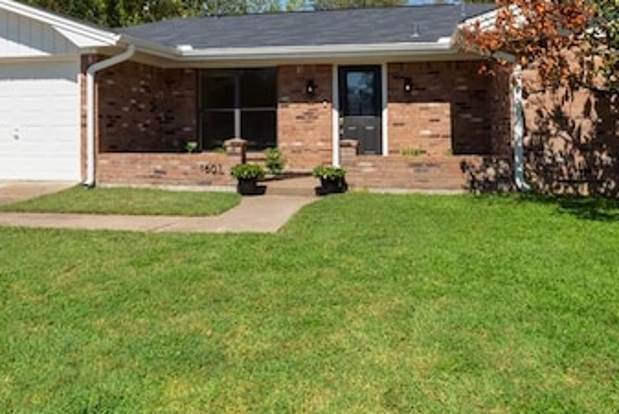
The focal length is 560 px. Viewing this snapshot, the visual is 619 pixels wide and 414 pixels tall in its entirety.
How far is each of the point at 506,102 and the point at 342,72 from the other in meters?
3.49

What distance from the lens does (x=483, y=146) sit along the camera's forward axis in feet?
37.3

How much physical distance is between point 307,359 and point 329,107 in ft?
29.2

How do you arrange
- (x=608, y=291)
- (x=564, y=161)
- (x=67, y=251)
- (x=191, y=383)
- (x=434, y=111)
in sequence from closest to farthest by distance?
(x=191, y=383) < (x=608, y=291) < (x=67, y=251) < (x=564, y=161) < (x=434, y=111)

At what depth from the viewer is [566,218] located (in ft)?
23.2

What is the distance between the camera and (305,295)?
427 centimetres

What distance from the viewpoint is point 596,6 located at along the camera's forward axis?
22.0ft

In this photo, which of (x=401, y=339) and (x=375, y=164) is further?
(x=375, y=164)

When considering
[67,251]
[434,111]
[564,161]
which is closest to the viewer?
[67,251]

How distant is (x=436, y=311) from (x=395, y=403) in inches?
49.1

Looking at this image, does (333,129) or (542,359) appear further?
(333,129)

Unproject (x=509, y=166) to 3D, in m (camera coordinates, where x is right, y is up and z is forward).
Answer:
(3.27, 0.69, 9.09)

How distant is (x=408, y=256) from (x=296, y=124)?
700cm

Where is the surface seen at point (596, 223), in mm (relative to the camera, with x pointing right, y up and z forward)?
(3444, -177, 6747)

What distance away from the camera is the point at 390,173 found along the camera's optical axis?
9.39m

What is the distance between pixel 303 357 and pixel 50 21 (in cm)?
905

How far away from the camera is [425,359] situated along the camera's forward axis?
3215 millimetres

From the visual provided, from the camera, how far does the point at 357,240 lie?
5938mm

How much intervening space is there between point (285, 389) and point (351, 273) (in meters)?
2.00

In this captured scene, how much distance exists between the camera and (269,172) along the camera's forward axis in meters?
10.8

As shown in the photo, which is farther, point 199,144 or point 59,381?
point 199,144

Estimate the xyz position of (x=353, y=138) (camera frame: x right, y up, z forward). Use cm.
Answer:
(92, 145, 1161)

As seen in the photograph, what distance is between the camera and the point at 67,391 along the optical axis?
2.88m
